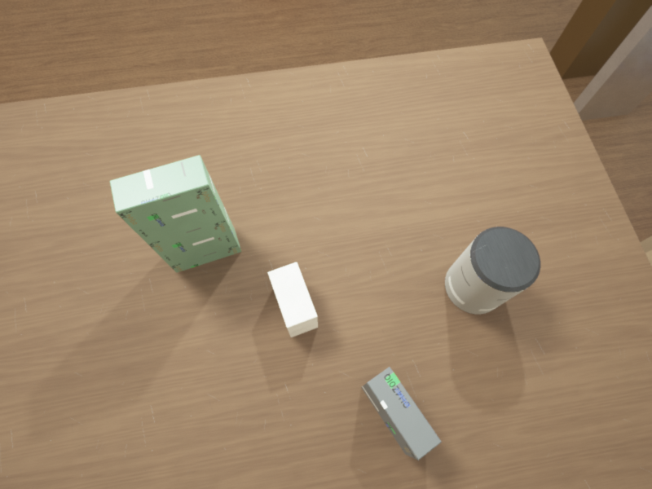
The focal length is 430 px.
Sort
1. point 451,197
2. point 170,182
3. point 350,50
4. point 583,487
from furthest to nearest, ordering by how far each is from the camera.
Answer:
point 350,50 → point 451,197 → point 583,487 → point 170,182

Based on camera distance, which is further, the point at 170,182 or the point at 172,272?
the point at 172,272

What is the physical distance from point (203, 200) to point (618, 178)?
1.815 m

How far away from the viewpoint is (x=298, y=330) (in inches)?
19.71

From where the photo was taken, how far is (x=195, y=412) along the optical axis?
49.0 cm

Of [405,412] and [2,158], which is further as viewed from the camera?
[2,158]

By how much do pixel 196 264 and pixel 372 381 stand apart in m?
0.269

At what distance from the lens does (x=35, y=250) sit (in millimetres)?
563

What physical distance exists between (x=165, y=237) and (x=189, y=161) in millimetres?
98

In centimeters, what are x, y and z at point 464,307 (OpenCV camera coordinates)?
(17.0, 7.8, 52.3)

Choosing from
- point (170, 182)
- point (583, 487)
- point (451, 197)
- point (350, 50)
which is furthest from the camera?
point (350, 50)

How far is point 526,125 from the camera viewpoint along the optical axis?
64.5 cm

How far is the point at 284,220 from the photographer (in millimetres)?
583

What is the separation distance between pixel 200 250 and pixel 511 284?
35.4 centimetres

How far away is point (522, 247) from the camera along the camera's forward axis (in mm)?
452

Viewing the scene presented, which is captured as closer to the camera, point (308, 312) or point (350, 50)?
point (308, 312)

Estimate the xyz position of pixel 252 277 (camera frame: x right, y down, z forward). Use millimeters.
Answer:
(-96, 43, 552)

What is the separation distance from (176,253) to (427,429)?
1.107ft

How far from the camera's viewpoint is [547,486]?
464mm

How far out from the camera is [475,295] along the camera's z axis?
47.7 cm

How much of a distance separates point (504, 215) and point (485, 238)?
0.157 m

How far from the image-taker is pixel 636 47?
1425 mm

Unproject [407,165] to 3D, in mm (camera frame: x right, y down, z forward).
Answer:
(119, -114, 617)
